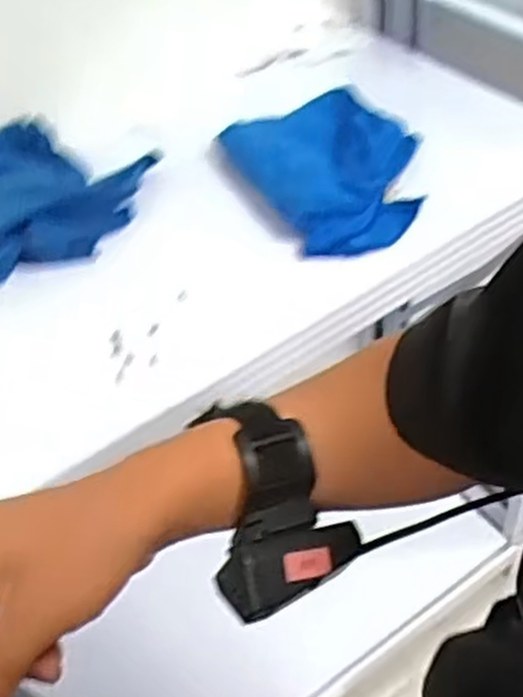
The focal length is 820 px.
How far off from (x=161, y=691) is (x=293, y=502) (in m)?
0.947

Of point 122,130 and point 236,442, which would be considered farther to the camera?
point 122,130

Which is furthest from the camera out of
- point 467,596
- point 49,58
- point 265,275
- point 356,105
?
point 467,596

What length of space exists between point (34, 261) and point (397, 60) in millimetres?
509

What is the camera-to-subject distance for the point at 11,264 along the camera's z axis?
77.8 centimetres

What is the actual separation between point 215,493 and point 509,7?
744 mm

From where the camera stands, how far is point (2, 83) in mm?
1214

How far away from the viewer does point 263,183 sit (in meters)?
0.799

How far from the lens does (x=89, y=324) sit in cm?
79.1

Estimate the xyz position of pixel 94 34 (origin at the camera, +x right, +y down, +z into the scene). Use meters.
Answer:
(-0.231, -0.435, 1.162)

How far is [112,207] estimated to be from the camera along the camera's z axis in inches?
32.91

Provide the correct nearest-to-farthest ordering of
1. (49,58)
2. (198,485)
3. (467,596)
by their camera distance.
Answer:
(198,485) < (49,58) < (467,596)

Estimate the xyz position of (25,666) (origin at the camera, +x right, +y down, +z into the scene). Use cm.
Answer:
(-9.2, 12.4, 31.8)

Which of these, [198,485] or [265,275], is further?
[265,275]

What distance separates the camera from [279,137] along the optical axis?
845 mm

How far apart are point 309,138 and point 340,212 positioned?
0.387 ft

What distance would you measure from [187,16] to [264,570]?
0.989 meters

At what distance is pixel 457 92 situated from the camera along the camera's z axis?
1036 millimetres

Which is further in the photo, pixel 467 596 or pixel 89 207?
pixel 467 596

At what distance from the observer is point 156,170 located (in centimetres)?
87.1

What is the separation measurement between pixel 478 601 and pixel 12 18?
1.136 m

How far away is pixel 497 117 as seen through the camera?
1.094 m

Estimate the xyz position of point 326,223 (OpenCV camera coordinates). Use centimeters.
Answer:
(5.9, -11.4, 75.9)
